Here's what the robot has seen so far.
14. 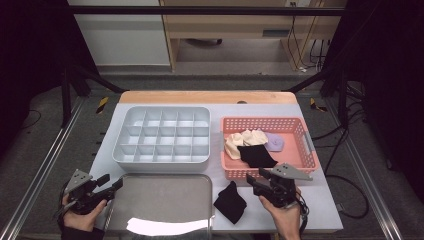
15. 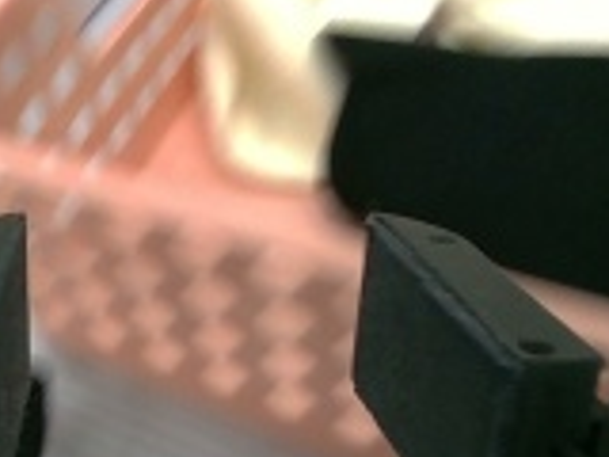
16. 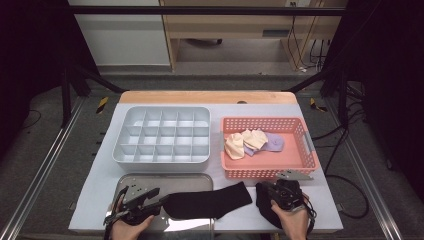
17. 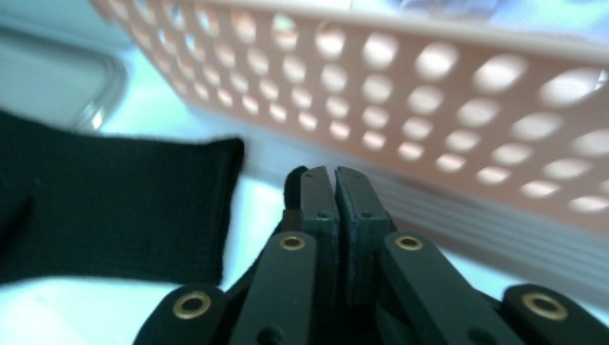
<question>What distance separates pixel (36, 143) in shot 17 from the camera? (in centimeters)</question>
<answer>About 17.5 centimeters.</answer>
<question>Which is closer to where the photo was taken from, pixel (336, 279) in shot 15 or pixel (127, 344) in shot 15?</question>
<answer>Pixel (336, 279) in shot 15.</answer>
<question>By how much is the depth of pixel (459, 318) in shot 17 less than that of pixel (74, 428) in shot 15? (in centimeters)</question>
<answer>14.4 centimeters.</answer>
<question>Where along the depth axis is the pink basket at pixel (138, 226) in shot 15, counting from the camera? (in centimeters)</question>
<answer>About 14.3 centimeters.</answer>
